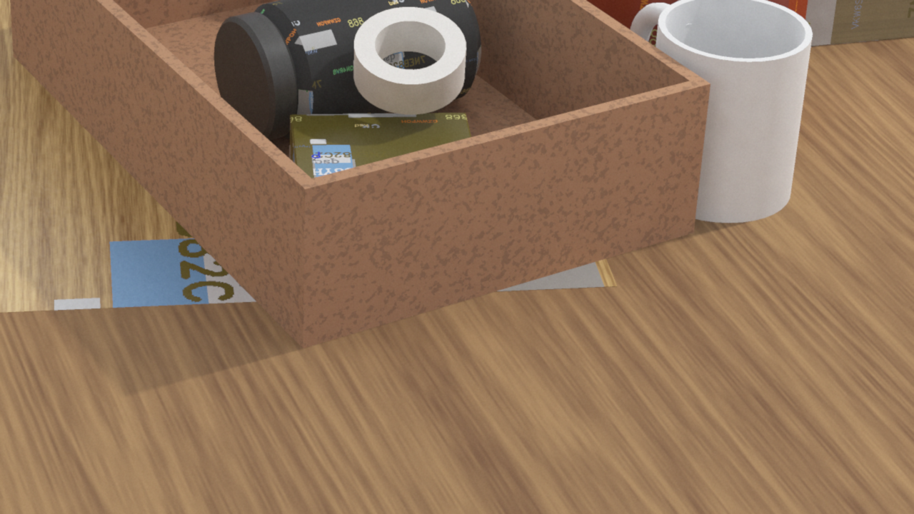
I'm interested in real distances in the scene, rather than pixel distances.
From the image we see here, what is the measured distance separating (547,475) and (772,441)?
0.093 metres

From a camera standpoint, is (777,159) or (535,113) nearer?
(777,159)

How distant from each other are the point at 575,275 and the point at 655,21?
0.478 feet

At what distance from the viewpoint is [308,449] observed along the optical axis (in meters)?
0.900

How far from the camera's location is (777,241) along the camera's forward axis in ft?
3.449

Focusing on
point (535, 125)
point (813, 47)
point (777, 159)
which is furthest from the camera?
point (813, 47)

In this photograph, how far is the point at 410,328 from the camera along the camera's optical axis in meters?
0.977

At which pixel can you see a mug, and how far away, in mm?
(740, 96), 1030 mm

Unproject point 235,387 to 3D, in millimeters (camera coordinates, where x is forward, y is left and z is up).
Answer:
(933, 88, -52)

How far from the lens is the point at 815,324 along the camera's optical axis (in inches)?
39.11

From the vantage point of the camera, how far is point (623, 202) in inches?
40.18

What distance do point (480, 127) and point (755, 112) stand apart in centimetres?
15.0

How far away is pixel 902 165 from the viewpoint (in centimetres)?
111.8

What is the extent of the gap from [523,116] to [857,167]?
0.530 ft

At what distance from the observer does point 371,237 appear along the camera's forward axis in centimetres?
95.1

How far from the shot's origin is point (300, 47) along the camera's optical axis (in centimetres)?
106.6

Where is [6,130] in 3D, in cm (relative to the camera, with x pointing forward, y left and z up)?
(110.7, 21.2, 6.0)

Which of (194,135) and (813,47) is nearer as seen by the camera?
(194,135)
